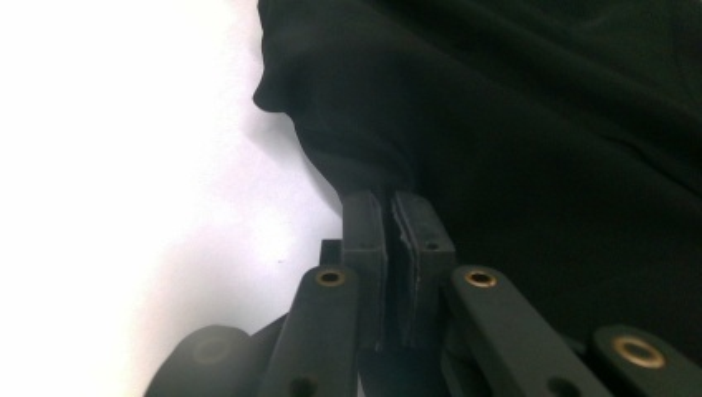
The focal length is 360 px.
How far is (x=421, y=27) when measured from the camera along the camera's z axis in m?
0.162

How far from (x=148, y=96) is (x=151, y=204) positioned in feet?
0.158

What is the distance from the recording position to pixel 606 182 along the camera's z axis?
11.3 centimetres

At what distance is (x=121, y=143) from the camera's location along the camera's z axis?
132 mm

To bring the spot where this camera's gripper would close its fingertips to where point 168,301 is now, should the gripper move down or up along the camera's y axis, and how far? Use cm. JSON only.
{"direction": "down", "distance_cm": 2.5}

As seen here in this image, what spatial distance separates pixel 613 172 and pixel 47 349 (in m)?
0.179

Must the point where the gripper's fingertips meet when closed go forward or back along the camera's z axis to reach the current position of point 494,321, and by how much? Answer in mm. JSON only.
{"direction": "back", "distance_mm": 55}

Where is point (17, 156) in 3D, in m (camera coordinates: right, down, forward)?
(-0.121, -0.015, 0.130)

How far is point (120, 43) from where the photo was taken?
154 millimetres

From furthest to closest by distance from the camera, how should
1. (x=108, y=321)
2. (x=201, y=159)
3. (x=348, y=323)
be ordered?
1. (x=201, y=159)
2. (x=108, y=321)
3. (x=348, y=323)

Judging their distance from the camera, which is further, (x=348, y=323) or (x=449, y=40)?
(x=449, y=40)

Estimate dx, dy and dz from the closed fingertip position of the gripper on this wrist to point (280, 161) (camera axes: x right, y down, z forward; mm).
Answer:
(-34, -20, 16)

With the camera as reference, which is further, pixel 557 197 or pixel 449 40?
pixel 449 40

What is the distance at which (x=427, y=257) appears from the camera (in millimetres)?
72

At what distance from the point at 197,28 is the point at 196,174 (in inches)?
2.93

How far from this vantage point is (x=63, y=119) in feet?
0.449

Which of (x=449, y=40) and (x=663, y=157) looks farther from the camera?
(x=449, y=40)

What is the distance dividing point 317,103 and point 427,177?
0.043 m

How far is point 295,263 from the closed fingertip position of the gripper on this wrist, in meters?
0.030

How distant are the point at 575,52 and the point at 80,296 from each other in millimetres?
200

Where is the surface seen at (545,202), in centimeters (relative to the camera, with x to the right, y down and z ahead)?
(6.0, 0.1, 10.9)

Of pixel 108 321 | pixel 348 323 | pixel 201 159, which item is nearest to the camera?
pixel 348 323

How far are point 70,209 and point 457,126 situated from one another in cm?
13.3

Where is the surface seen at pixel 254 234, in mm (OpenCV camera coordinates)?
(-31, 12, 117)

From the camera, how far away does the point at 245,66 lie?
0.485 ft

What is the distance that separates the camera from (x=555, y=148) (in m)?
0.118

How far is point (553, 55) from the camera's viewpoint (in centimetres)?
14.3
